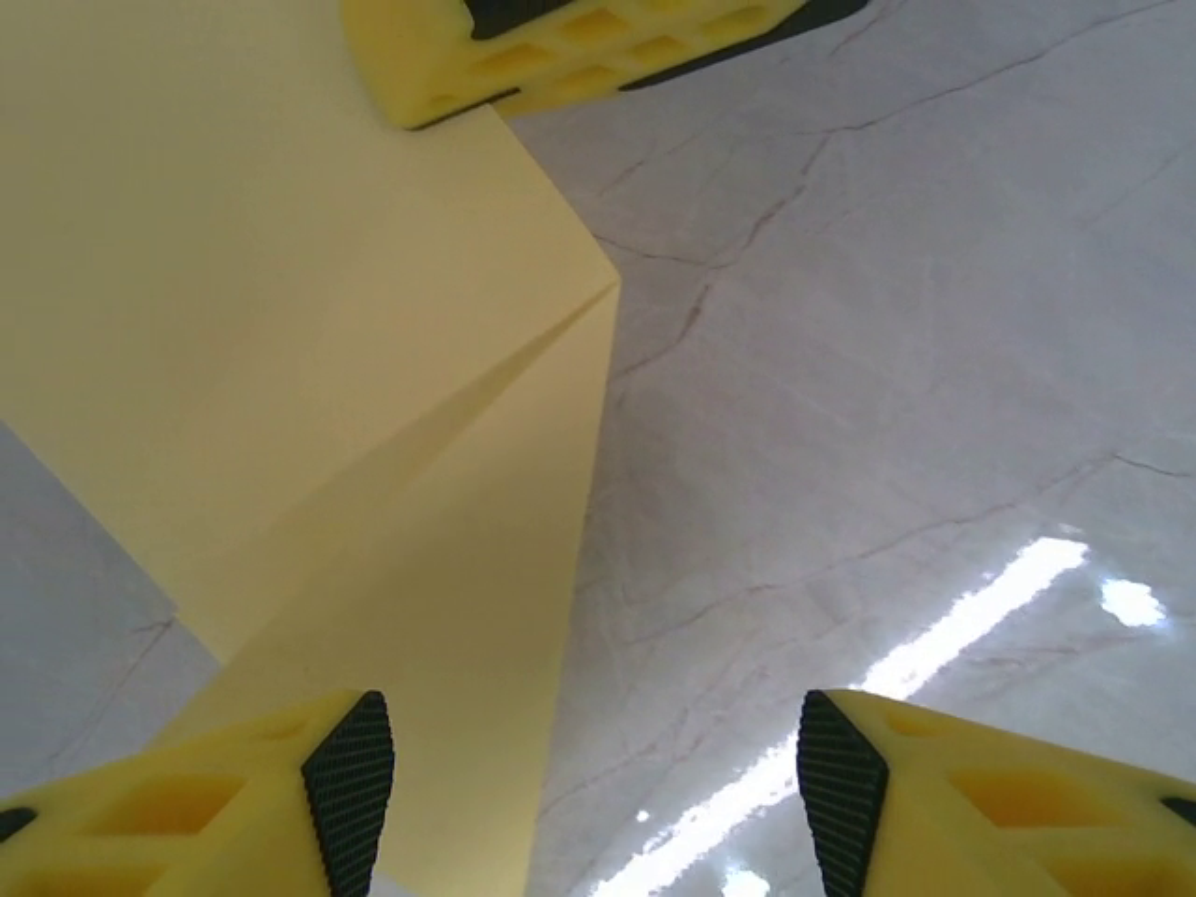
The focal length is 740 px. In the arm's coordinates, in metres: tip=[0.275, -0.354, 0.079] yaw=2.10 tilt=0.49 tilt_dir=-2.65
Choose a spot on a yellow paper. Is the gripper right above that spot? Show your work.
Yellow paper: at (305, 331)
Spot straight below the gripper: (585, 633)
Gap right in the picture ≈ -0.050 m
Gap up in the picture ≈ 0.058 m
Picture right, in the arm's axes = (cos(yaw), sin(yaw)) = (cos(2.10), sin(2.10)) = (-0.505, 0.863)
Picture up, in the arm's axes = (-sin(yaw), cos(yaw)) = (-0.863, -0.505)
Move = gap right × picture right + gap up × picture up = -0.050 × (-0.505, 0.863) + 0.058 × (-0.863, -0.505) = (-0.025, -0.072) m
New position = tip + move = (0.275, -0.354) + (-0.025, -0.072) = (0.250, -0.426) m
Distance to move = √((-0.025)² + (-0.072)²) = 0.076 m
Lined up (within 0.02 m)? 0.076 ≥ 0.02, so no
